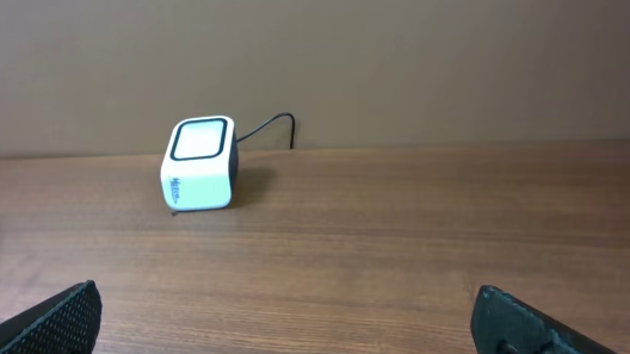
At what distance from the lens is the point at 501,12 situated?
1.671 feet

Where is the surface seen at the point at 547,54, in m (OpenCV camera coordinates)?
(0.309, -0.165, 0.530)

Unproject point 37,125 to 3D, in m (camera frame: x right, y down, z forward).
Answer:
(-0.521, -0.096, 0.682)

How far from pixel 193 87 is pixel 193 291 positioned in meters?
0.361

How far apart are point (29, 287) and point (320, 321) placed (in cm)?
31.0

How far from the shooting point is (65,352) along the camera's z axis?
7.9 centimetres

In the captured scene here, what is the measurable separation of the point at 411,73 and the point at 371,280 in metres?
0.326

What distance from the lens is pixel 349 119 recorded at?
0.608 meters

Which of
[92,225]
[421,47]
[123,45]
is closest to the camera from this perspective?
[92,225]

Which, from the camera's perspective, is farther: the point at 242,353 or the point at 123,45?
the point at 123,45

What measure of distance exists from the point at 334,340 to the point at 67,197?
0.476 meters

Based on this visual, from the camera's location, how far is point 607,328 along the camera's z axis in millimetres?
304

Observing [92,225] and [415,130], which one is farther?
[415,130]

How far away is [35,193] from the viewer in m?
0.584

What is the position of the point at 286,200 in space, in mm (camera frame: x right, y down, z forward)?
(-37, 30, 502)

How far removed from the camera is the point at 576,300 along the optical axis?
32.8 centimetres

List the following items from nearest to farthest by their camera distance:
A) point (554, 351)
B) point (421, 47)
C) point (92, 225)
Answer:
point (554, 351) < point (92, 225) < point (421, 47)

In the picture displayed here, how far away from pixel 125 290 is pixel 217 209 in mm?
155

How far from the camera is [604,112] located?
561 mm

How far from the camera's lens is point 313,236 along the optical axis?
1.409 feet

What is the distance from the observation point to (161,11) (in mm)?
553

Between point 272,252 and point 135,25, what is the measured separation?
0.420 m

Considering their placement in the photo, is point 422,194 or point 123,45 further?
point 123,45
